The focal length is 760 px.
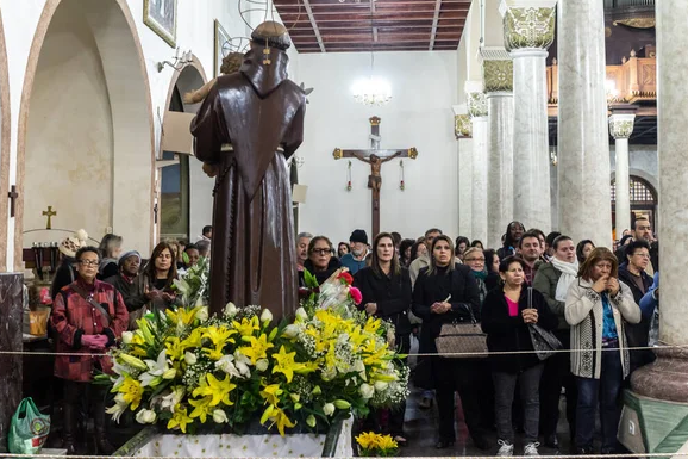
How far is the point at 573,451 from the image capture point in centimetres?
574

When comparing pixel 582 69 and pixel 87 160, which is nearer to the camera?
pixel 582 69

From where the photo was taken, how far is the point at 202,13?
491 inches

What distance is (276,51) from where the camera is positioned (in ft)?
12.1

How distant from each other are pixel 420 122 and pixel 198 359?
62.0 feet

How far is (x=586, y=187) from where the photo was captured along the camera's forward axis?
770 cm

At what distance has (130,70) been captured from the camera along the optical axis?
9.58 metres

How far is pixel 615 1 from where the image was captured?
72.2ft

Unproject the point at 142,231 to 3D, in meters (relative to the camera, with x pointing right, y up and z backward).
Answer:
(-2.63, -0.03, -9.94)

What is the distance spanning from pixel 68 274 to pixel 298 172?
49.6 feet

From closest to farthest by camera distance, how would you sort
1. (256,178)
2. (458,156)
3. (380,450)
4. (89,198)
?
(256,178), (380,450), (89,198), (458,156)

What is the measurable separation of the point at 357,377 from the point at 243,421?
1.71 ft

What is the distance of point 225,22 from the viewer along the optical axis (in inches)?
556

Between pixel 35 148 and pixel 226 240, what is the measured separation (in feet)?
24.6

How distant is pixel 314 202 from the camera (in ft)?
71.0

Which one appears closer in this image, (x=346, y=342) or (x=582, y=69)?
(x=346, y=342)

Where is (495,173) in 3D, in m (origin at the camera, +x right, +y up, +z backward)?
(2.88, 1.06, -14.51)

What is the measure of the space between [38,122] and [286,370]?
8076 millimetres

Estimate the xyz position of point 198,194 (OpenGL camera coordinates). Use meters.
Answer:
(-2.72, 0.64, -14.21)

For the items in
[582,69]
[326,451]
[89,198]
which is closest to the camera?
[326,451]

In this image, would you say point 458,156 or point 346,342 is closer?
point 346,342

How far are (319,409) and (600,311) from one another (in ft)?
9.22

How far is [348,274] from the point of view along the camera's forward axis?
397cm
